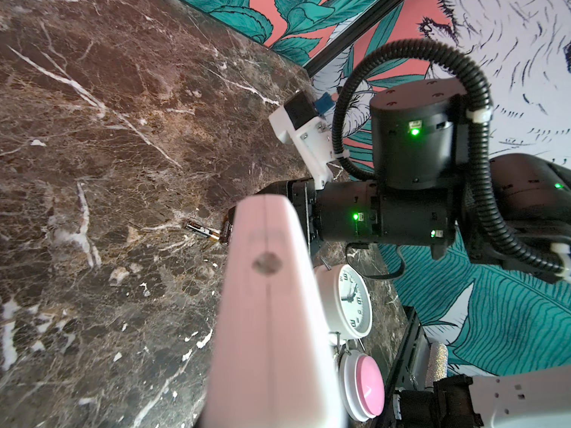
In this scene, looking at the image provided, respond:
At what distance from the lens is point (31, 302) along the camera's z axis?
0.556ft

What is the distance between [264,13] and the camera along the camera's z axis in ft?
1.777

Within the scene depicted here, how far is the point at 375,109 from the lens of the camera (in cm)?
17.3

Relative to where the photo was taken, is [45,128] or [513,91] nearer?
[45,128]

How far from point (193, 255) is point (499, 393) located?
44.0 centimetres

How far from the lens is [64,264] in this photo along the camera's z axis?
0.619ft

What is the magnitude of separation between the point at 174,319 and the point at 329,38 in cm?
77.0

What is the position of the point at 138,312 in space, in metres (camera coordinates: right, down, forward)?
(-0.129, 0.080, 0.219)

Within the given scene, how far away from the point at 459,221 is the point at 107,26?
0.409 m

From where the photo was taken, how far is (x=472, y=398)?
1.297ft

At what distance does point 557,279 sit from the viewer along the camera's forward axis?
184 millimetres

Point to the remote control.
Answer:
(269,316)

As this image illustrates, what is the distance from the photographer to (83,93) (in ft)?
0.773

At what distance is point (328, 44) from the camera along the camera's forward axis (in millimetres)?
733

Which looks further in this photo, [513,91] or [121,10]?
[513,91]

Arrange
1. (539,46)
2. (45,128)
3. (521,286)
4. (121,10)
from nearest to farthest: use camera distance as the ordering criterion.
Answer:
(45,128), (121,10), (539,46), (521,286)

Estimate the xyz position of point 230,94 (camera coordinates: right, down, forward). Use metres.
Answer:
(-0.095, -0.191, 0.420)

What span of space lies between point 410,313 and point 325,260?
1.336 ft
